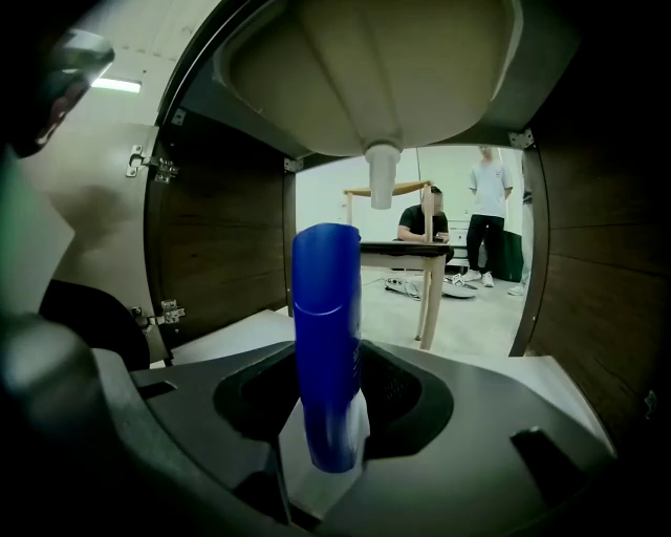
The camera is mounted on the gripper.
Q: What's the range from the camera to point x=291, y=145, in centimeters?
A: 40.4 centimeters
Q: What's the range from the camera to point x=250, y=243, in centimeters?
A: 39.8 centimeters
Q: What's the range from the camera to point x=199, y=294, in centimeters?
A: 27.9 centimeters
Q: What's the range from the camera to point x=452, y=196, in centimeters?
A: 202.7 centimeters
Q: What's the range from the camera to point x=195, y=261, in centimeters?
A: 27.0 centimeters
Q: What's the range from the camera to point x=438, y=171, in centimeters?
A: 206.2 centimeters
